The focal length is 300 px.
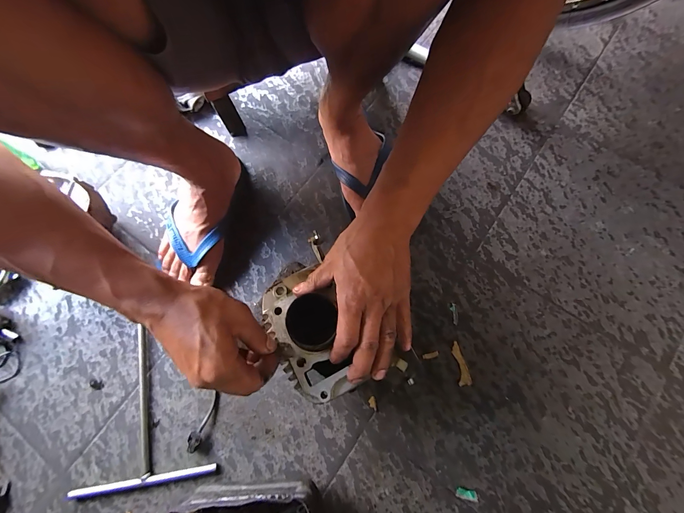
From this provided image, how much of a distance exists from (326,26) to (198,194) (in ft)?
0.903

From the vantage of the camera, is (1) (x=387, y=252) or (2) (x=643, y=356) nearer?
(1) (x=387, y=252)

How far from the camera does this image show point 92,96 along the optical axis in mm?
204

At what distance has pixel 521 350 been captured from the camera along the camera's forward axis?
1.404 ft

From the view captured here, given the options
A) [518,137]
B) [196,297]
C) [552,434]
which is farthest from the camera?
[518,137]

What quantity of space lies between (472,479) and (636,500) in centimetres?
19.9

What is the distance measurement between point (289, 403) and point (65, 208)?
340 mm

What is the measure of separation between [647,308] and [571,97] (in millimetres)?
383

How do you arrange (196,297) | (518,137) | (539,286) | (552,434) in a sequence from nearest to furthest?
(196,297) → (552,434) → (539,286) → (518,137)

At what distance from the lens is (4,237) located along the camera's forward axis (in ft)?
0.697

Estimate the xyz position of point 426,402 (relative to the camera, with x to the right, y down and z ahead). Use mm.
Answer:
(118, 203, 416)

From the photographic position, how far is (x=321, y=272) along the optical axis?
0.325 m

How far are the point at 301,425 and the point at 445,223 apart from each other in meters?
0.372

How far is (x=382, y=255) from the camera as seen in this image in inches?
11.47

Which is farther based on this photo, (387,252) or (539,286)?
(539,286)

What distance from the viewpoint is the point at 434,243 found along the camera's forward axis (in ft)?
1.575

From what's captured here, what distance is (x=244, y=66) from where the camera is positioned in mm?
391

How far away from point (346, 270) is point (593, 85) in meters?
0.620

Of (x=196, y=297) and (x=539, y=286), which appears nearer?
(x=196, y=297)

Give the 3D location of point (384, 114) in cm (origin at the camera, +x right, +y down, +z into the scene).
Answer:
(7.8, -26.4, 55.4)

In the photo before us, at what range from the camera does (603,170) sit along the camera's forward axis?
1.637 feet

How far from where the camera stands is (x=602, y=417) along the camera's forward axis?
0.400m

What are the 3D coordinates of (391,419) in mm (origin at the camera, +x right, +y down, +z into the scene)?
(68, 225, 411)
